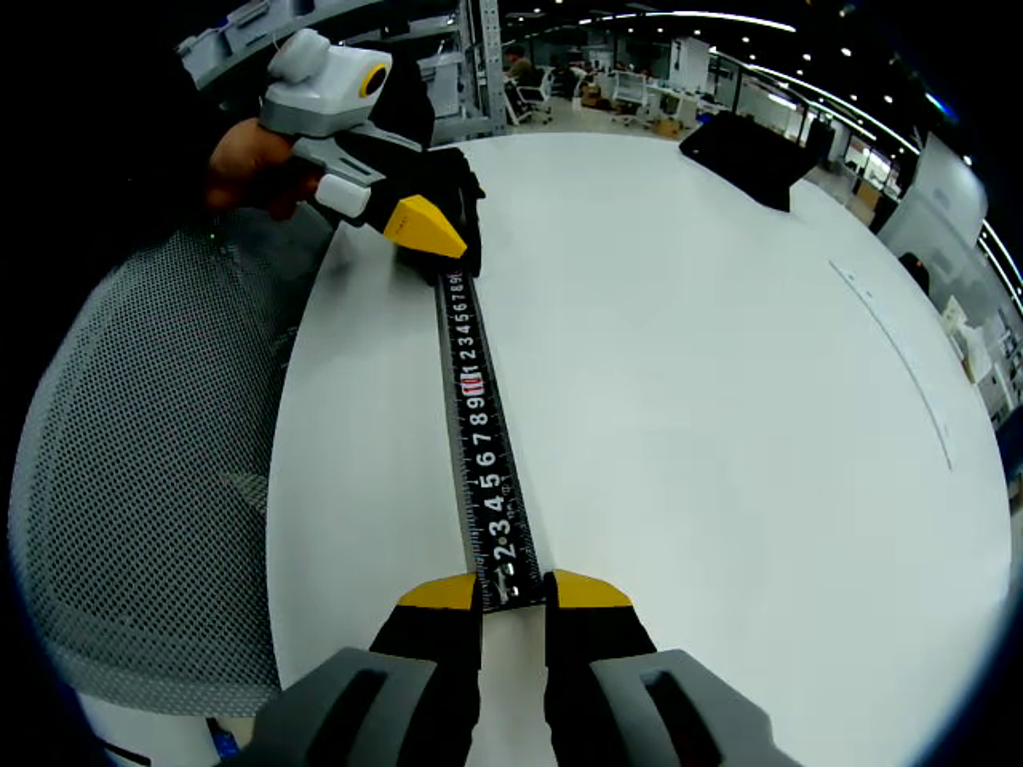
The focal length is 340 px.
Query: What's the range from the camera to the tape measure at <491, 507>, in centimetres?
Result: 12 centimetres
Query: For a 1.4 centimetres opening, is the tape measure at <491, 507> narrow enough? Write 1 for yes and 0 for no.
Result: 0
